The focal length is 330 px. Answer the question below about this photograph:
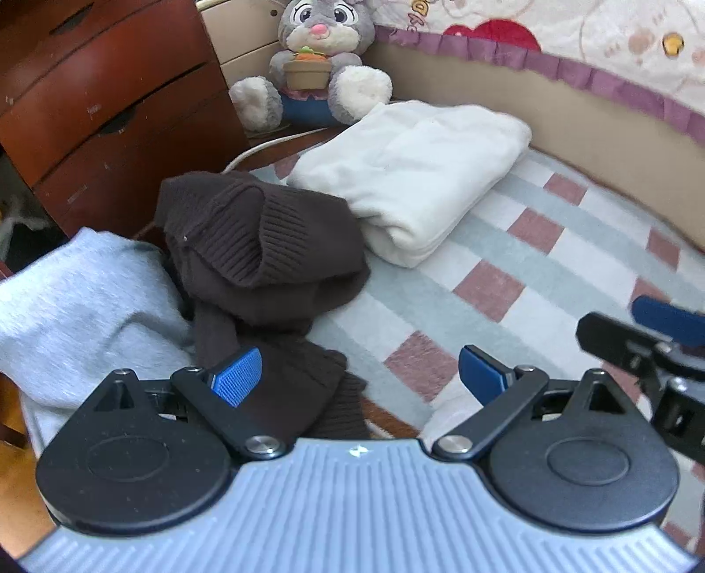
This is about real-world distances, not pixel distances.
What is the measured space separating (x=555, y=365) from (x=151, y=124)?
61.0cm

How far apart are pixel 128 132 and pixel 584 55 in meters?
0.688

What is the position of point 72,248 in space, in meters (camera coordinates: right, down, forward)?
(-0.313, -0.038, 0.265)

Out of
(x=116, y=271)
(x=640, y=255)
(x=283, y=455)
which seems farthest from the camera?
(x=640, y=255)

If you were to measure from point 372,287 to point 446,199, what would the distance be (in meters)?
0.140

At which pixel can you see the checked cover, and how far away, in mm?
[506,282], 383 mm

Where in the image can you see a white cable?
[262,145]

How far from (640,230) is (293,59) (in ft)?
2.230

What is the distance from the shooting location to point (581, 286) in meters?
0.359

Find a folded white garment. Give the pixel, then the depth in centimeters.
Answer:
(409, 176), 40.0 centimeters

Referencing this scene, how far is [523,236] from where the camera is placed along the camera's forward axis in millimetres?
419

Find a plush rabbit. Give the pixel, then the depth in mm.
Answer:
(317,66), 517 mm

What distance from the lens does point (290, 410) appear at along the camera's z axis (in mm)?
299

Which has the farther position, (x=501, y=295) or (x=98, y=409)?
(x=501, y=295)

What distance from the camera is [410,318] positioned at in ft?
1.241

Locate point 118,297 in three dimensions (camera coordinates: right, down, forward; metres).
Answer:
(-0.219, 0.013, 0.250)

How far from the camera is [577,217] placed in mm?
422

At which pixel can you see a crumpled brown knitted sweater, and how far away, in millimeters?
[265, 247], 289 millimeters

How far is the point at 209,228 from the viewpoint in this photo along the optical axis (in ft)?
0.950

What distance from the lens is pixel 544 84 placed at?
430mm

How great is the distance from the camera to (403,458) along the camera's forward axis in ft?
0.196

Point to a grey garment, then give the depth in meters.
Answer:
(79, 309), 0.223 meters

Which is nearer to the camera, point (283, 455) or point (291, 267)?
point (283, 455)
